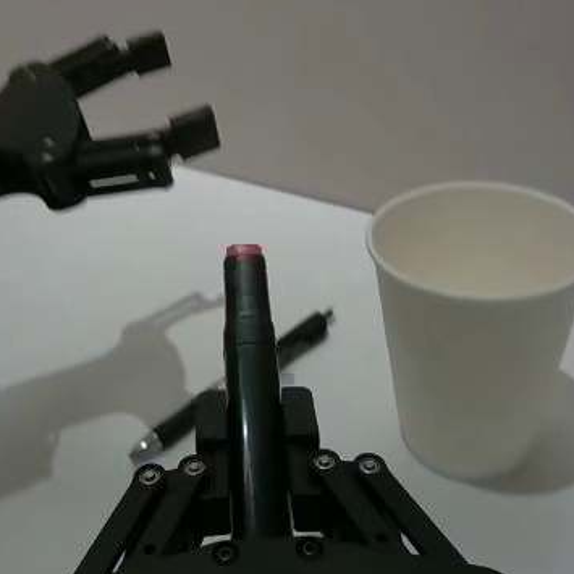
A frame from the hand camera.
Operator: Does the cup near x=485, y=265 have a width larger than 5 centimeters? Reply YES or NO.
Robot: YES
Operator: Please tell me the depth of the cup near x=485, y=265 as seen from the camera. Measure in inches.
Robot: 11.9 inches
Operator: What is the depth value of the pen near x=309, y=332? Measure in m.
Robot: 0.374 meters
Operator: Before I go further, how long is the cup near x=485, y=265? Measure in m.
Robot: 0.131 meters
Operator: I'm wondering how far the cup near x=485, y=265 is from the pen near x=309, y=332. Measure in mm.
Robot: 114 millimeters
